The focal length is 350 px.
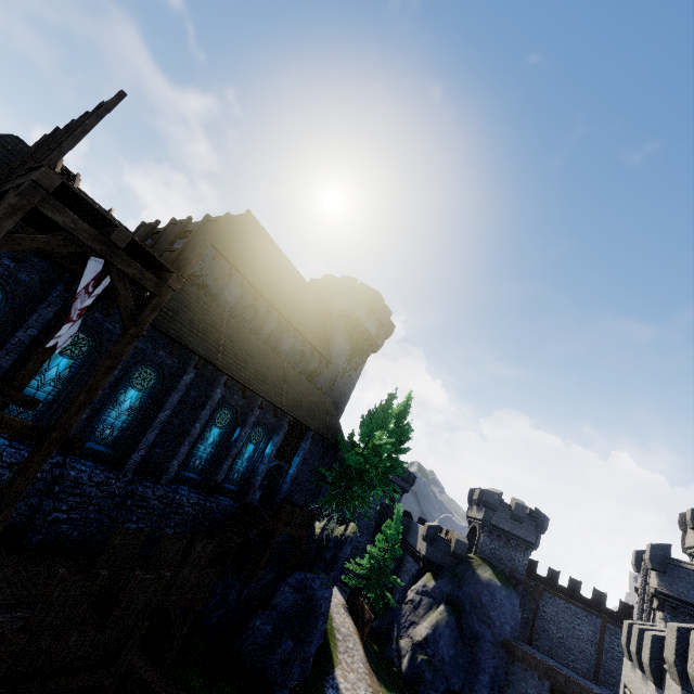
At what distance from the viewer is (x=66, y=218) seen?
6797 millimetres

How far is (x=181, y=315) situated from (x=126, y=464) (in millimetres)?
6967

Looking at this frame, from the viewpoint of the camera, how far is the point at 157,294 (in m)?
8.37

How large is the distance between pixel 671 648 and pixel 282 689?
1888cm

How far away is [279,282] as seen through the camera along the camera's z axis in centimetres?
2595

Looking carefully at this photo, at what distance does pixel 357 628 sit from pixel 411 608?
5828mm

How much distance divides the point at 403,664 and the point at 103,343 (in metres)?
33.9

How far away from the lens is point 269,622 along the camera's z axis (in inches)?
772

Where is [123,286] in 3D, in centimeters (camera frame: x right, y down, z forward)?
(-505, -136, 783)

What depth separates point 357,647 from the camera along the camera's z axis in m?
27.2

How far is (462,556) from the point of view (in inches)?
1387

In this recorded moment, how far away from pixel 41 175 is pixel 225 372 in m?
12.5

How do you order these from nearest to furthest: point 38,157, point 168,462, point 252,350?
point 38,157
point 168,462
point 252,350

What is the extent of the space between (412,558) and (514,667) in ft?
49.6

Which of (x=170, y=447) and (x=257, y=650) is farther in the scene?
(x=257, y=650)

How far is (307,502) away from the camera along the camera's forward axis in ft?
87.2

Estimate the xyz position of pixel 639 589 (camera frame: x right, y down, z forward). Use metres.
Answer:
(25.59, 21.23, 30.39)

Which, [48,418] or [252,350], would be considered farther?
[252,350]

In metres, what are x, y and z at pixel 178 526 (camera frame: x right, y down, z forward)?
(-8.31, 8.84, 17.09)

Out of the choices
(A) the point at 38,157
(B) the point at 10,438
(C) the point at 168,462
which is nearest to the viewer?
(A) the point at 38,157

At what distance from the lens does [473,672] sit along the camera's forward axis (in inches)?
1105

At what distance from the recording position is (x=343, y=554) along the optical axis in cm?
2683

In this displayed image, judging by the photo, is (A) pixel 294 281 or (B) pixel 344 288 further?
(B) pixel 344 288
